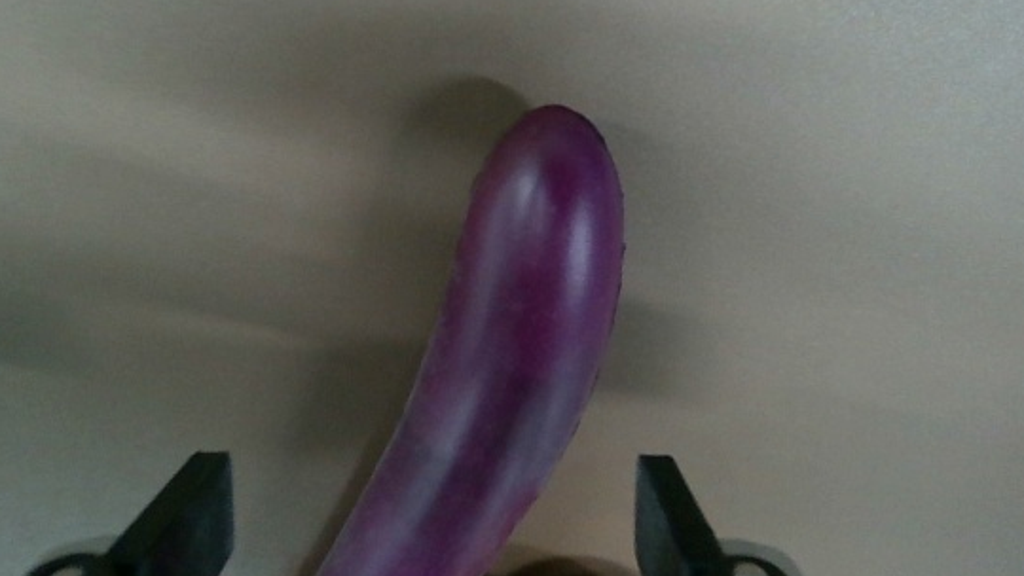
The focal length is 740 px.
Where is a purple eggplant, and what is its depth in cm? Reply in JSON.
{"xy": [516, 349], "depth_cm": 15.2}
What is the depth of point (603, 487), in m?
0.226
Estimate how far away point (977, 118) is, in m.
0.191
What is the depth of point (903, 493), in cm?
24.4
